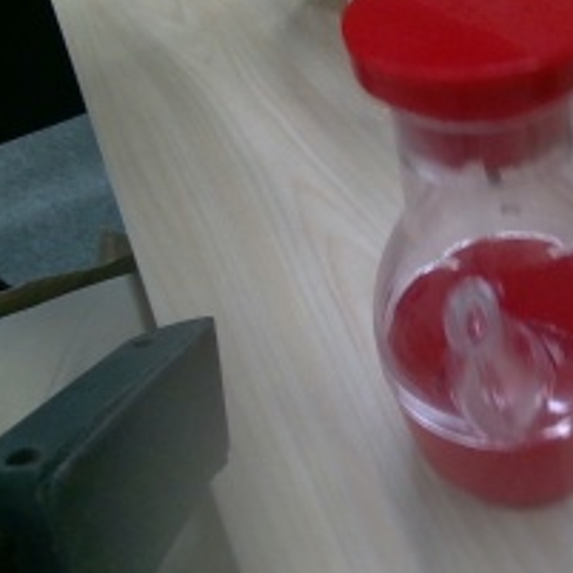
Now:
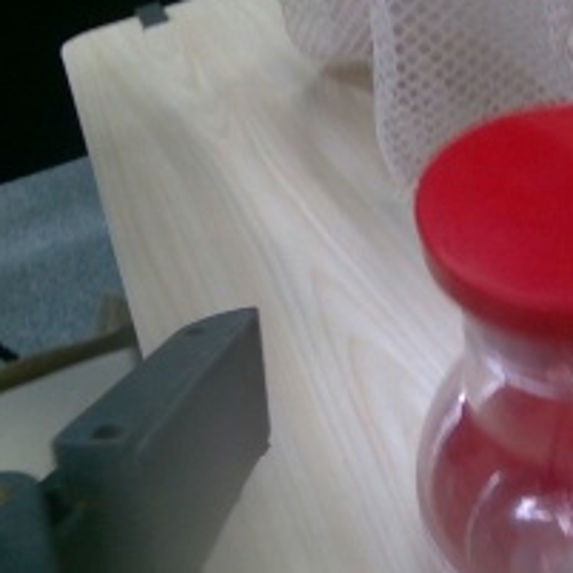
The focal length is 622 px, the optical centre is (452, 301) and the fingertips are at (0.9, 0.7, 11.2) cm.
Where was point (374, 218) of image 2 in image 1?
[353, 133]
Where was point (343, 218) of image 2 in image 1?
[323, 133]
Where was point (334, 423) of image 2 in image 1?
[312, 308]
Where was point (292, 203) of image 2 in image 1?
[274, 122]
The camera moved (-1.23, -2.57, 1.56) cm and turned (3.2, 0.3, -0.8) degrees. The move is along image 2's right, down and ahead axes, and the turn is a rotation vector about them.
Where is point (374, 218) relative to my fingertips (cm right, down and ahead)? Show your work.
Match in image 1: (353, 133)
Lens distortion: small
Without the rotation = (353, 133) rotated by (-3.2, -0.3, 0.8) degrees = (353, 168)
Disparity in y = 168 - 218 = -50 px
Pixels from centre = 168 - 301 = -133 px
Depth = (focal length × move down - pixels from centre × move ahead) / disparity = (622 × (-2.57) - (-133) × 1.56) / (-50) = (-1598.54 - (-207.48)) / (-50) = -1391.06 / (-50) = 27.8 cm
Right of the camera = (x - centre x) × depth / focal length = (374 - 452) × 27.8 / 622 = -3.5 cm
Down from the camera = (y - centre y) × depth / focal length = (218 - 301) × 27.8 / 622 = -3.7 cm
Offset = (right, down, depth) - fingertips = (-3.5, -3.7, 27.8) - (0.9, 0.7, 11.2) = (-4.4, -4.4, 16.6) cm
Between the fingers? no
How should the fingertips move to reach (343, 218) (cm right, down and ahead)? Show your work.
Match in image 1: (323, 133)
Lens distortion: small
Without the rotation = (323, 133) rotated by (-3.2, -0.3, 0.8) degrees = (323, 168)
Disparity in y = 168 - 218 = -50 px
Pixels from centre = 168 - 301 = -133 px
Depth = (focal length × move down - pixels from centre × move ahead) / disparity = (622 × (-2.57) - (-133) × 1.56) / (-50) = (-1598.54 - (-207.48)) / (-50) = -1391.06 / (-50) = 27.8 cm
Right of the camera = (x - centre x) × depth / focal length = (343 - 452) × 27.8 / 622 = -4.9 cm
Down from the camera = (y - centre y) × depth / focal length = (218 - 301) × 27.8 / 622 = -3.7 cm
Offset = (right, down, depth) - fingertips = (-4.9, -3.7, 27.8) - (0.9, 0.7, 11.2) = (-5.8, -4.4, 16.6) cm
Between the fingers? no
